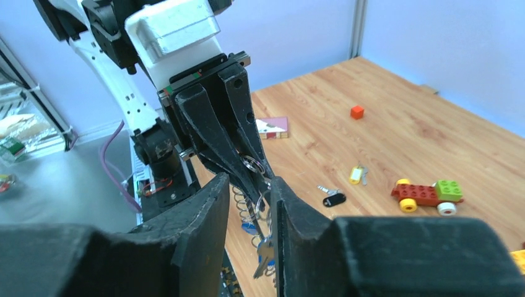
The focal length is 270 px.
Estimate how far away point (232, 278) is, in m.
0.45
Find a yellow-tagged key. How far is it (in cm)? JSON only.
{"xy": [354, 179], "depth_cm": 56.0}
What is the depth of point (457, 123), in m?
0.66
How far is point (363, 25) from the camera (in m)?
0.94
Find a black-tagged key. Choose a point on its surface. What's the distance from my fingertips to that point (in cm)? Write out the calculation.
Where the fingertips would meet: at (249, 179), depth ≈ 14.9 cm
Black-tagged key: at (336, 199), depth ≈ 52.6 cm
Forward = object depth - fingertip depth = 52.6 - 14.9 = 37.7 cm
Right of the fingertips ≈ 15.8 cm
Down from the fingertips ≈ 8.6 cm
Total distance = √(forward² + right² + down²) = √(37.7² + 15.8² + 8.6²) = 41.8 cm
